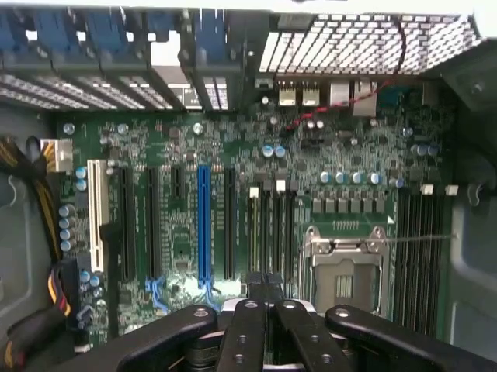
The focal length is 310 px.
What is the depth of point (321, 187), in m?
0.25
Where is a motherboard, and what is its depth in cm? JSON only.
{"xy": [210, 199], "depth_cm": 24.6}
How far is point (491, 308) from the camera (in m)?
0.22
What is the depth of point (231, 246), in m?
0.25
